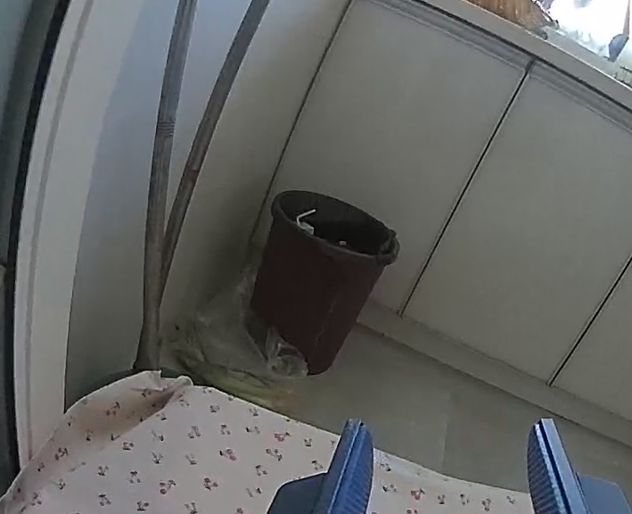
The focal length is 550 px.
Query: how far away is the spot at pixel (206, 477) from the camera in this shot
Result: 0.467 meters
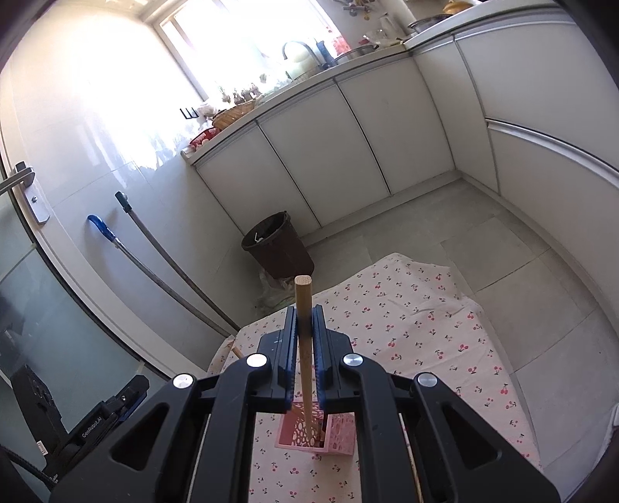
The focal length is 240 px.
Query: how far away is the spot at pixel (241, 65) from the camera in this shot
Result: 1.259 meters
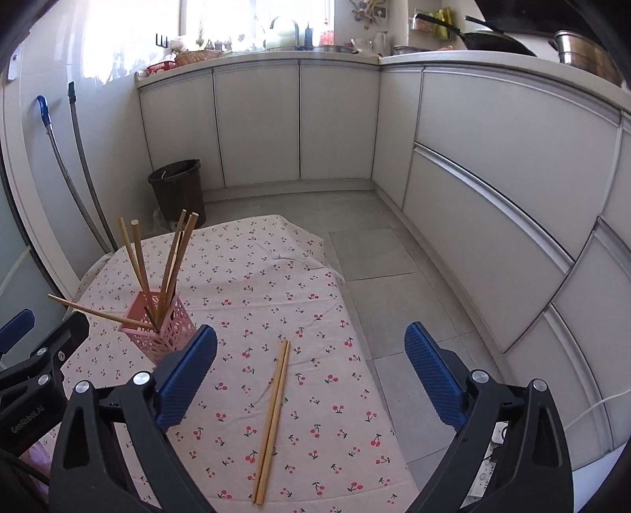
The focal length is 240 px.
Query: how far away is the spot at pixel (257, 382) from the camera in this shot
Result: 0.294 meters
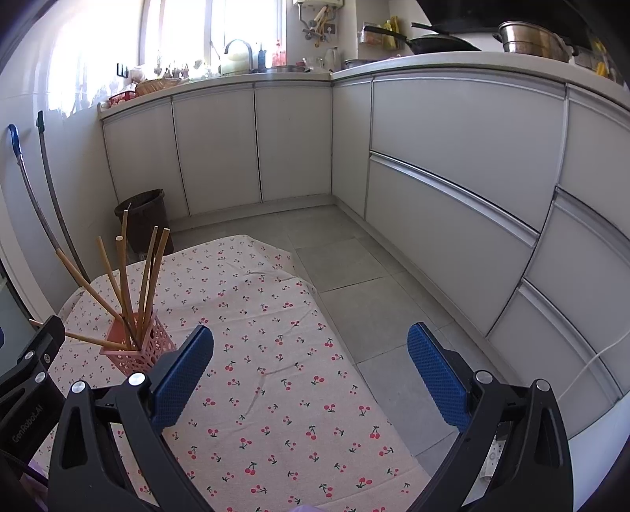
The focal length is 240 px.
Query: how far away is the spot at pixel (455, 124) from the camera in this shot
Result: 0.470 meters
